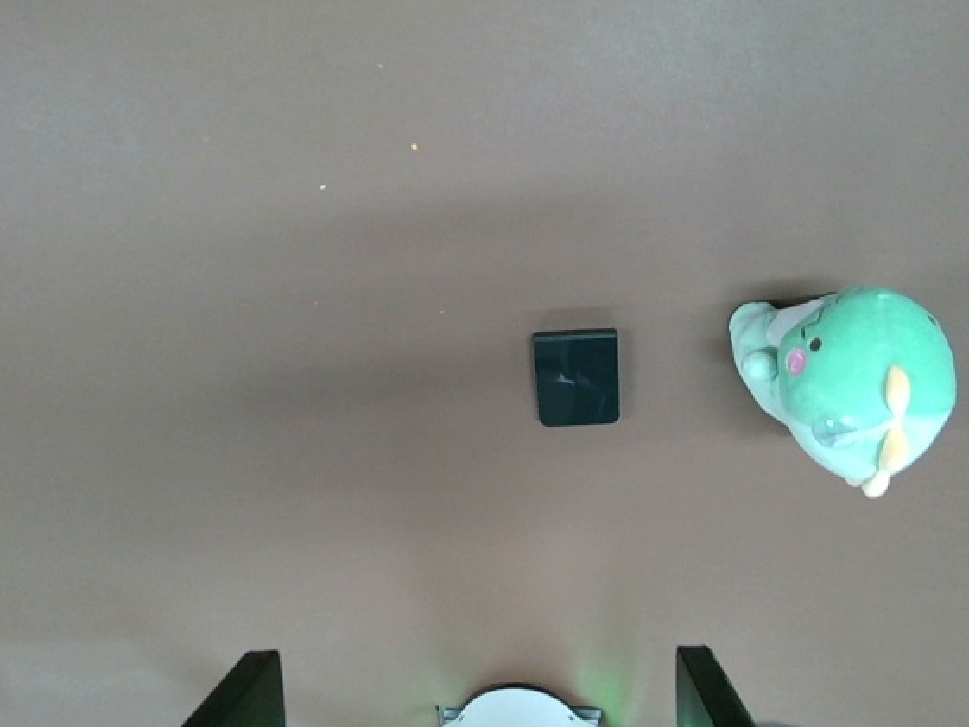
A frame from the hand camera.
If the phone had been mistakenly moved to exactly where the plush is, which way would it need to go back in the image, right or left? Format: JSON
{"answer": "left"}
To put a marker next to the phone on the side farthest from the plush, should it go on the right or left of the phone in the photo? Format: JSON
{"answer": "left"}
